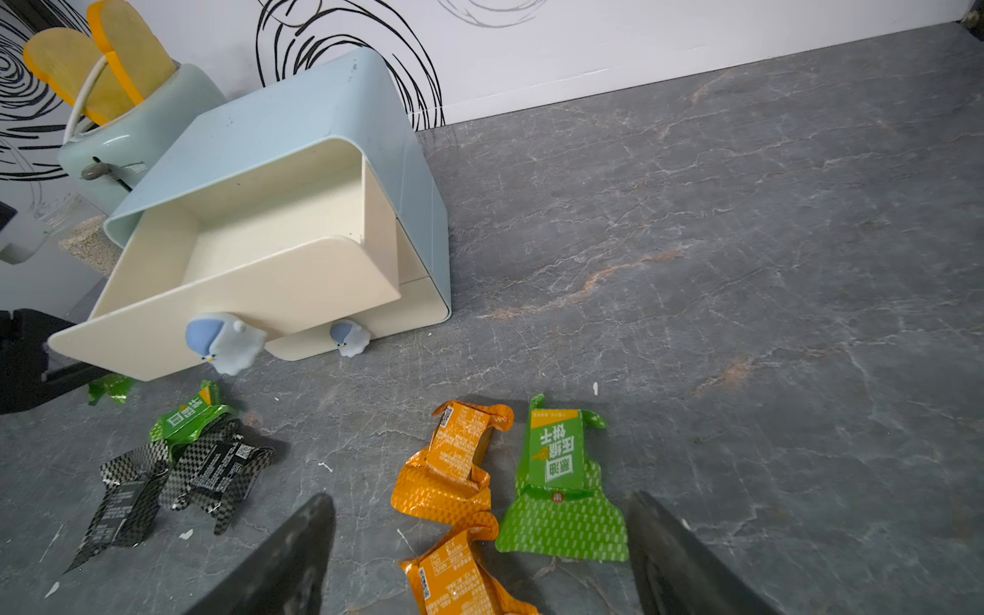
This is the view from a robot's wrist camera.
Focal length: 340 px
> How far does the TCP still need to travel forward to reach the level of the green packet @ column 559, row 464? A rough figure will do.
Roughly 0.08 m.
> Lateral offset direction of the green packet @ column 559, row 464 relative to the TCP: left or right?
Right.
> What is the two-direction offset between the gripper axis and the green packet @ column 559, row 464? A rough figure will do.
Right: 0.04 m, down: 0.08 m.
